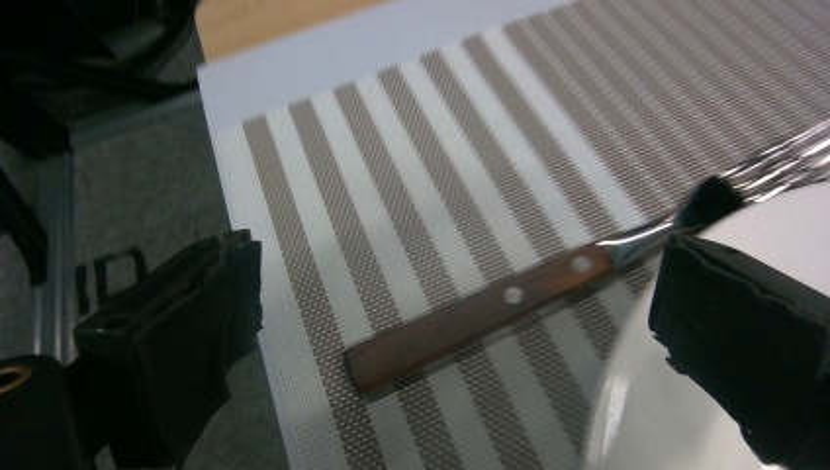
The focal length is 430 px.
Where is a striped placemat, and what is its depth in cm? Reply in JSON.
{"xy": [519, 141], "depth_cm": 18.3}
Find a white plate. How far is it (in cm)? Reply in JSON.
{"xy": [660, 425], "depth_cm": 10.5}
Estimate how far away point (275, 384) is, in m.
0.15
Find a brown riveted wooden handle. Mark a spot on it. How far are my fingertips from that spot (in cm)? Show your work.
Where the fingertips would meet: pixel (451, 263), depth: about 11.4 cm
Brown riveted wooden handle: pixel (408, 347), depth: about 14.4 cm
Forward = object depth - fingertip depth = 14.4 - 11.4 = 3.0 cm
Right of the fingertips: about -1.2 cm
Down from the fingertips: about 3.0 cm
Distance = sqrt(forward^2 + right^2 + down^2) = sqrt(3.0^2 + (-1.2)^2 + 3.0^2) = 4.4 cm
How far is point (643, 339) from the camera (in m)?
0.11
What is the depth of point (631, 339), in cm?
11.1
